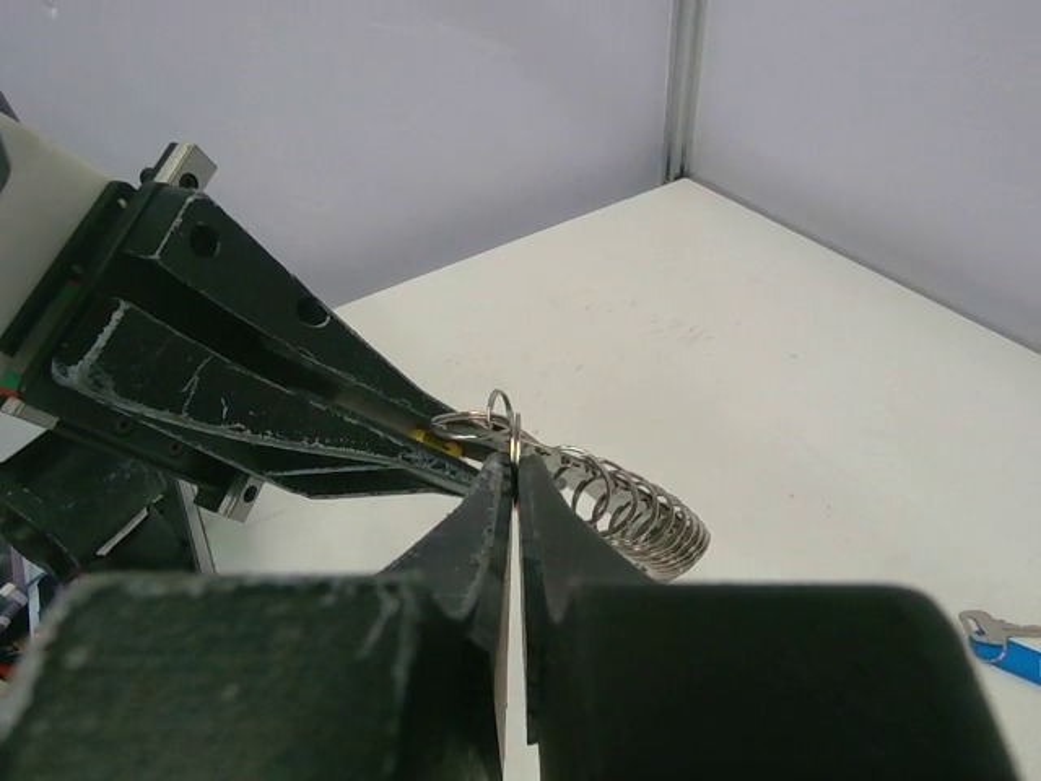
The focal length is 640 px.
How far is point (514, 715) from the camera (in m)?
0.078
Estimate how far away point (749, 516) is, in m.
0.468
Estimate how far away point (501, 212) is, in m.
0.821
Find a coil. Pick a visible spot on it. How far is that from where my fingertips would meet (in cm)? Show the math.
Where the fingertips would meet: pixel (516, 470), depth: about 14.9 cm
Coil: pixel (630, 511), depth: about 16.8 cm
Ahead = object depth - fingertip depth = 16.8 - 14.9 = 1.9 cm
Right of the fingertips: about 3.0 cm
Down from the fingertips: about 1.3 cm
Distance = sqrt(ahead^2 + right^2 + down^2) = sqrt(1.9^2 + 3.0^2 + 1.3^2) = 3.8 cm
